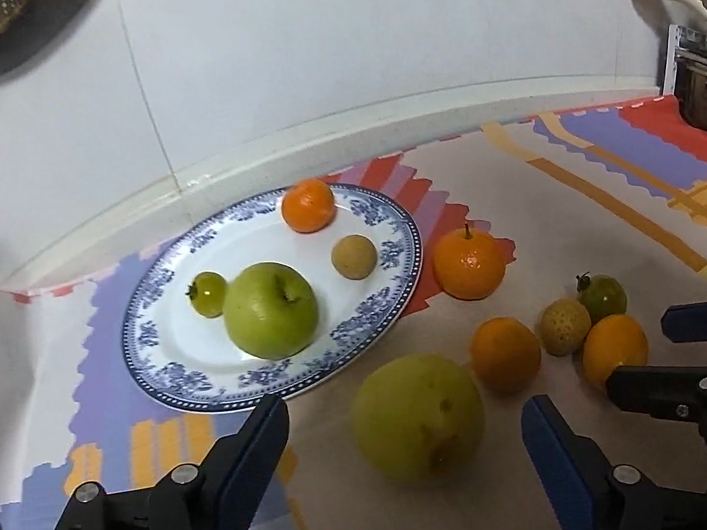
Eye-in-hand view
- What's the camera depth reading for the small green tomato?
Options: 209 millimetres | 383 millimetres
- 209 millimetres
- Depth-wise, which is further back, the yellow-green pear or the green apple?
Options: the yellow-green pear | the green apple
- the green apple
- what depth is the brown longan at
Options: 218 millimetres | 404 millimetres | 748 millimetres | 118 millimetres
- 218 millimetres
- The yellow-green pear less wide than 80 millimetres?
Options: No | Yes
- Yes
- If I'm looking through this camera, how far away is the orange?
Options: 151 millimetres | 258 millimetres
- 258 millimetres
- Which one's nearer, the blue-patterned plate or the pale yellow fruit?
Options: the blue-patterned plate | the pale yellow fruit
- the pale yellow fruit
